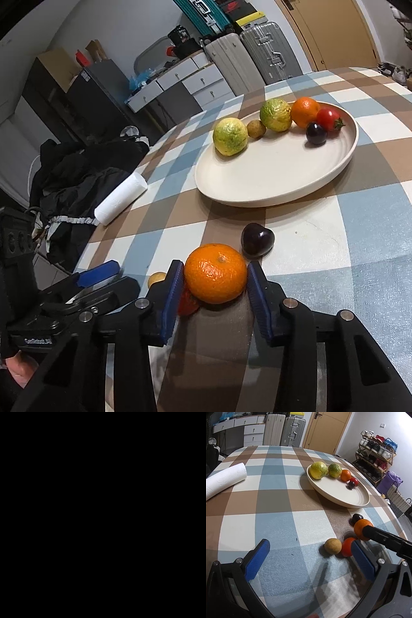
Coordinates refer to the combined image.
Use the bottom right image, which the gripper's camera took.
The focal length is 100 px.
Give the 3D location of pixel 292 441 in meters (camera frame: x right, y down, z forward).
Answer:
(-0.295, -1.244, 1.280)

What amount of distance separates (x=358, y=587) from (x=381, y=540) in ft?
0.280

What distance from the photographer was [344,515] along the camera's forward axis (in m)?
0.205

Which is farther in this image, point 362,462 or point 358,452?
point 362,462

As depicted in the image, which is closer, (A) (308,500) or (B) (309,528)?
(B) (309,528)

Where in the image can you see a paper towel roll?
(223, 481)

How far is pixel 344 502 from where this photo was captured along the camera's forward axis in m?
0.187

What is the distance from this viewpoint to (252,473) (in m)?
0.215

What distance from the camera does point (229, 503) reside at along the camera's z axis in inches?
5.62

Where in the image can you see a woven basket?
(398,501)

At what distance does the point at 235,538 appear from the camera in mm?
113

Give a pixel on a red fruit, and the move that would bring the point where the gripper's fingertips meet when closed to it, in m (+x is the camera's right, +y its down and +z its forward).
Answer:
[347,546], offset (0.055, 0.018, 0.000)

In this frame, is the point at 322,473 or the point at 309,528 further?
the point at 322,473

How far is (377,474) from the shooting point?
4.051 feet

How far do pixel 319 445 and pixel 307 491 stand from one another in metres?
2.392

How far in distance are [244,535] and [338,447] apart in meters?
2.819

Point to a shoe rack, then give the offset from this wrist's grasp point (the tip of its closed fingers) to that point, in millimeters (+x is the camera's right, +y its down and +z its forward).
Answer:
[376, 458], offset (1159, -994, 1025)

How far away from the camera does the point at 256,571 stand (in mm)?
73

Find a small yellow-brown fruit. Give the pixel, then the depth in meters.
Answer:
(333, 546), 0.128 meters

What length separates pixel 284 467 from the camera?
0.272 metres

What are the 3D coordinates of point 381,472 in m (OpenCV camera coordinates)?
(1.129, -0.642, 1.101)

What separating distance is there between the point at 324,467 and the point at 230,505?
237mm
